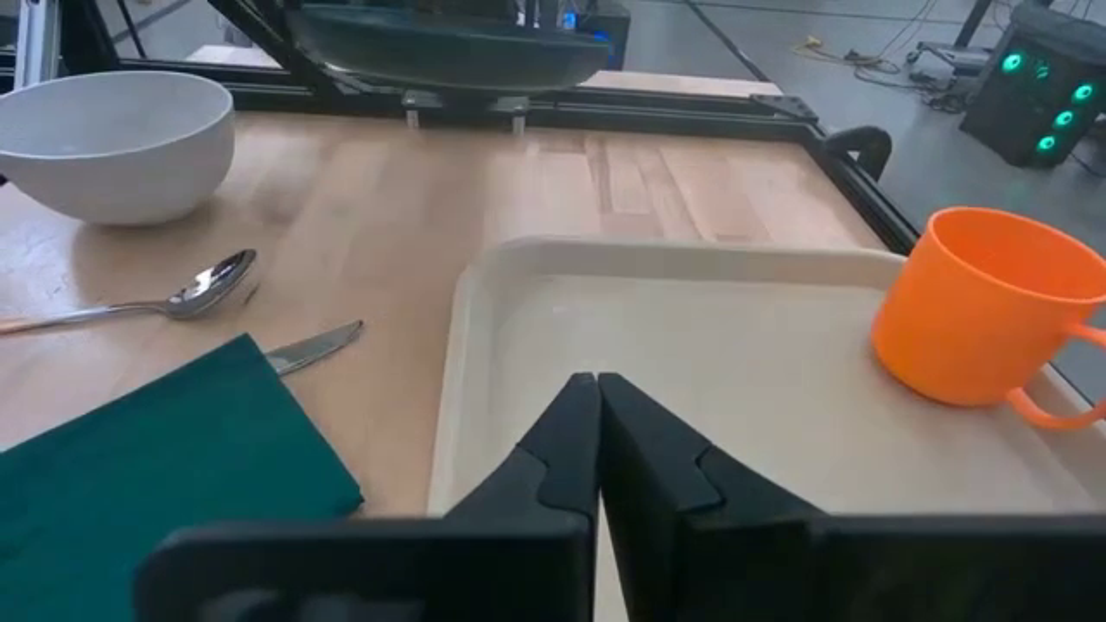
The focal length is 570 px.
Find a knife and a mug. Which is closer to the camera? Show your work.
Knife: at (301, 353), depth: about 32.0 cm
Mug: at (996, 292), depth: about 27.5 cm
Depths: 27.5 < 32.0
Answer: mug
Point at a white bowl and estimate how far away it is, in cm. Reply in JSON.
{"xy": [116, 139], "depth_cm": 42.8}
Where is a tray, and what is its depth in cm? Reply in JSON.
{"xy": [728, 325], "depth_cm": 36.8}
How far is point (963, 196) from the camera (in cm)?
238.4
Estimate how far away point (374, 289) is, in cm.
36.9
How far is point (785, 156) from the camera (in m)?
0.579
